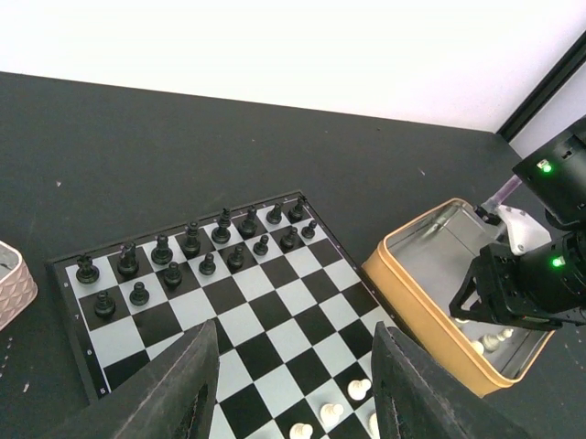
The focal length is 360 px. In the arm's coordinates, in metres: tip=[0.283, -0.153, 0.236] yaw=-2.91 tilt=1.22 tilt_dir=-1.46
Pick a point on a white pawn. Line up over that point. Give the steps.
White pawn: at (359, 388)
Where the gripper would land: below the image
Offset right in the image ≈ 0.120 m
Offset up in the image ≈ 0.065 m
Image right, in the arm's axes = (cos(yaw), sin(yaw)) = (cos(-2.91), sin(-2.91)) = (-0.973, -0.230)
Image up, in the arm's axes = (-sin(yaw), cos(yaw)) = (0.230, -0.973)
Move = offset right * image right + offset up * image up = 0.120 * (-0.973, -0.230) + 0.065 * (0.230, -0.973) = (-0.102, -0.091) m
New position = tip + move = (0.283, -0.153) + (-0.102, -0.091) = (0.181, -0.244) m
Distance to move = sqrt((-0.102)^2 + (-0.091)^2) = 0.137 m
Already lined up (within 0.02 m)? 0.137 >= 0.02, so no
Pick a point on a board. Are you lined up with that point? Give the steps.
Board: at (296, 315)
Where the gripper would land: below the image
Offset right in the image ≈ 0.065 m
Offset up in the image ≈ 0.127 m
Image right, in the arm's axes = (cos(yaw), sin(yaw)) = (cos(-2.91), sin(-2.91)) = (-0.973, -0.230)
Image up, in the arm's axes = (-sin(yaw), cos(yaw)) = (0.230, -0.973)
Move = offset right * image right + offset up * image up = 0.065 * (-0.973, -0.230) + 0.127 * (0.230, -0.973) = (-0.034, -0.139) m
New position = tip + move = (0.283, -0.153) + (-0.034, -0.139) = (0.249, -0.292) m
Distance to move = sqrt((-0.034)^2 + (-0.139)^2) = 0.143 m
Lined up (within 0.02 m)? 0.143 >= 0.02, so no
